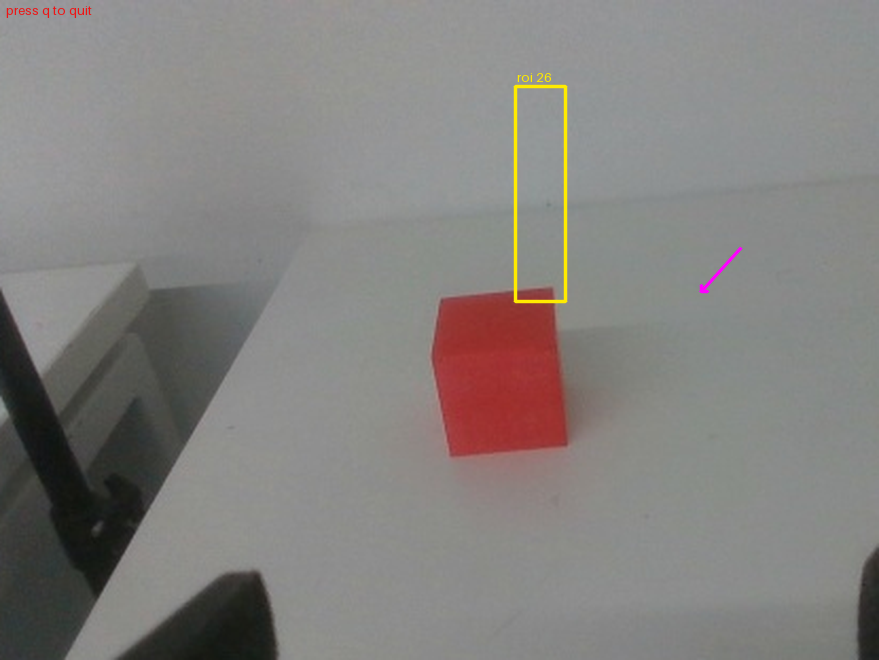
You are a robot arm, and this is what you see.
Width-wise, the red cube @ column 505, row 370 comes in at 5.3 cm.
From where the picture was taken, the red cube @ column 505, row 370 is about 39.7 cm away.
